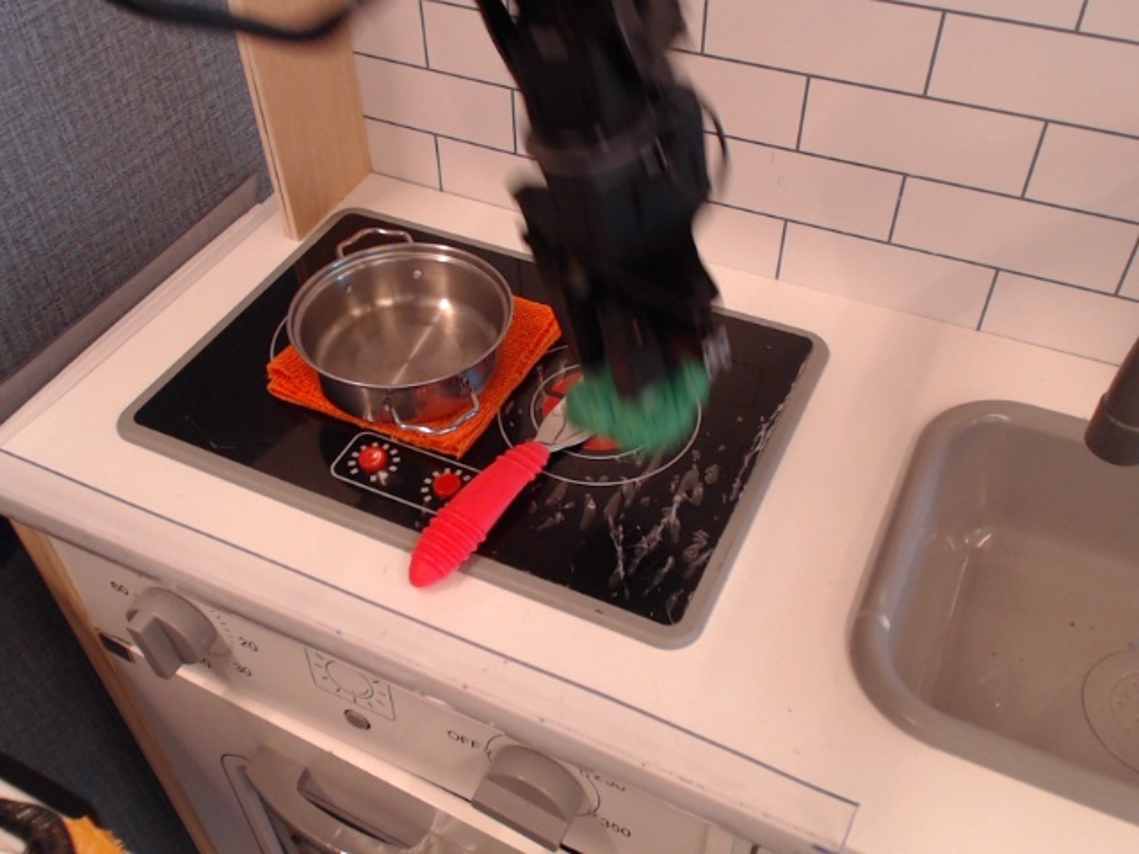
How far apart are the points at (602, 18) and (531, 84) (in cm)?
2.8
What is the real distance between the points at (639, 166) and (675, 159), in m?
0.01
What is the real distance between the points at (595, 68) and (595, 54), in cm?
0.4
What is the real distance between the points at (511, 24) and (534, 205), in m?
0.08
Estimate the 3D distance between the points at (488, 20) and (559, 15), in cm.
2.1
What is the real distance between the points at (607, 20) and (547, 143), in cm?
4.1
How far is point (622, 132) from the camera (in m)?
0.32
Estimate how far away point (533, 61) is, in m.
0.31
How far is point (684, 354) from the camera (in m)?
0.36
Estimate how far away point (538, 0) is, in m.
0.32
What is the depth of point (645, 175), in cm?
33.9
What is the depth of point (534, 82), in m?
0.32
